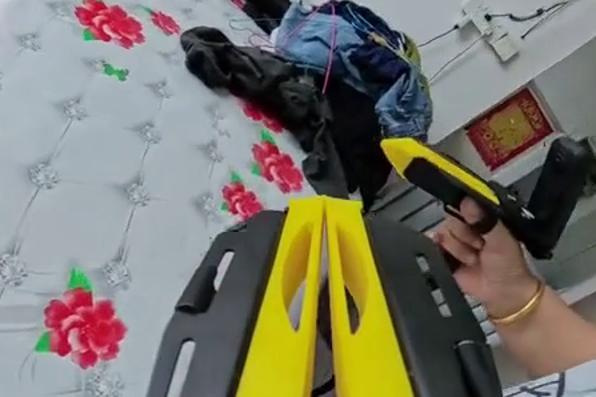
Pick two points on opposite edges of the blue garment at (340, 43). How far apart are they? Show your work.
Real span ≈ 55.2 cm
Endpoints: (290, 5), (431, 113)
Apparent span = sqrt((431 - 290)^2 + (113 - 5)^2) = 178 px
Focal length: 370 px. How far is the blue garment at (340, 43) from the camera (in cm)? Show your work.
Distance = focal length * real span / apparent span = 370 * 55.2 / 178 = 114.7 cm
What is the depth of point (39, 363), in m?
0.235
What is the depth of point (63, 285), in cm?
29.2
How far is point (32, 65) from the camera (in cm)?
37.6
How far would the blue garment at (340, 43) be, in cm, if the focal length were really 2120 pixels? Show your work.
Distance = focal length * real span / apparent span = 2120 * 55.2 / 178 = 657.4 cm
